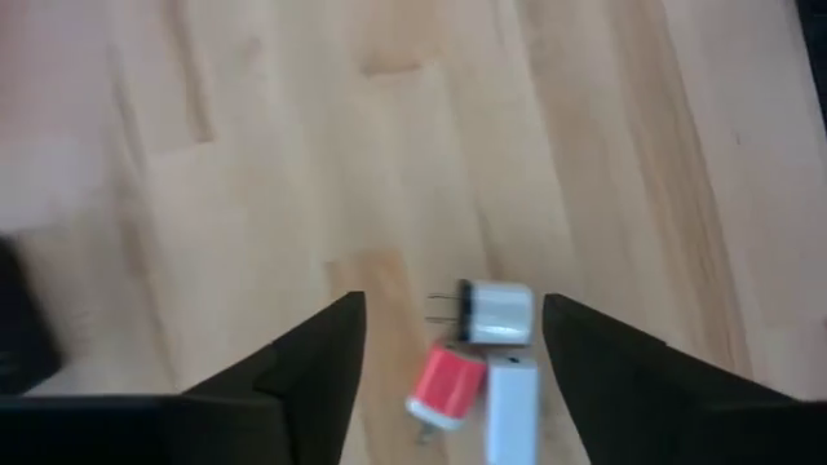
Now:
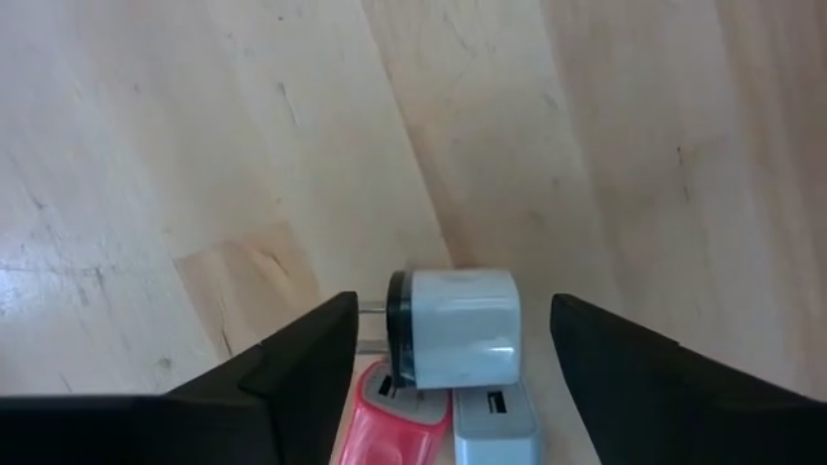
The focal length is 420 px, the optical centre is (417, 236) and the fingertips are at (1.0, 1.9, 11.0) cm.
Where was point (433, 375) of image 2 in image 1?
[482, 336]
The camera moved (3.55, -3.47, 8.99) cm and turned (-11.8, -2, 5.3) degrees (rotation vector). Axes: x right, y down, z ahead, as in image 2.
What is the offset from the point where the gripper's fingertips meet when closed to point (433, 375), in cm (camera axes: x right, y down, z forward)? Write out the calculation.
Match in image 1: (482, 336)
Lens distortion: small
Corrected for the turn = (482, 336) rotated by (11.8, 2, -5.3) degrees = (500, 241)
Parallax in y = 241 - 375 = -134 px
Pixels from centre = 241 - 236 = 5 px
Depth = (focal length * move down - pixels from centre * move ahead) / parallax = (420 * (-3.47) - 5 * 8.99) / (-134) = (-1457.4 - 44.95) / (-134) = -1502.35 / (-134) = 11.2 cm
Right of the camera = (x - centre x) * depth / focal length = (433 - 417) * 11.2 / 420 = 0.4 cm
Down from the camera = (y - centre y) * depth / focal length = (375 - 236) * 11.2 / 420 = 3.7 cm
Offset = (right, down, depth) - fingertips = (0.4, 3.7, 11.2) - (1.0, 1.9, 11.0) = (-0.6, 1.8, 0.2) cm
Would the fingertips close on that exact spot? maybe
